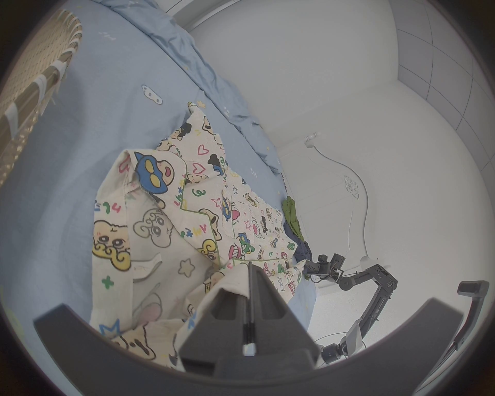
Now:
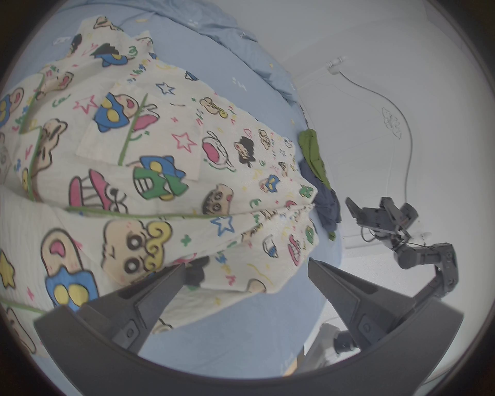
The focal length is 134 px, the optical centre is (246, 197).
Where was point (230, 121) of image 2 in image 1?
[257, 208]
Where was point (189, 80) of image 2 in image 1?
[243, 184]
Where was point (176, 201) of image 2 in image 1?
[251, 254]
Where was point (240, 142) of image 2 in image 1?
[261, 220]
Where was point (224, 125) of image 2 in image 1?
[256, 211]
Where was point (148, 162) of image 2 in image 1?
[240, 236]
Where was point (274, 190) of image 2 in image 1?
[275, 246]
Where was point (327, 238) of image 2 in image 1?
[304, 277]
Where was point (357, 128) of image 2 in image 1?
[324, 192]
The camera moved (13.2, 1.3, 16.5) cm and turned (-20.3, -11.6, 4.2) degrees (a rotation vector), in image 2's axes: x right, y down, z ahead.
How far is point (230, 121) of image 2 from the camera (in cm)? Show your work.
Same point in image 1: (257, 208)
Lens distortion: too large to triangulate
Estimated depth ≈ 19.9 cm
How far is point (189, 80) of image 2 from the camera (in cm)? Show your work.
Same point in image 1: (243, 184)
Lens distortion: too large to triangulate
Estimated depth ≈ 14.5 cm
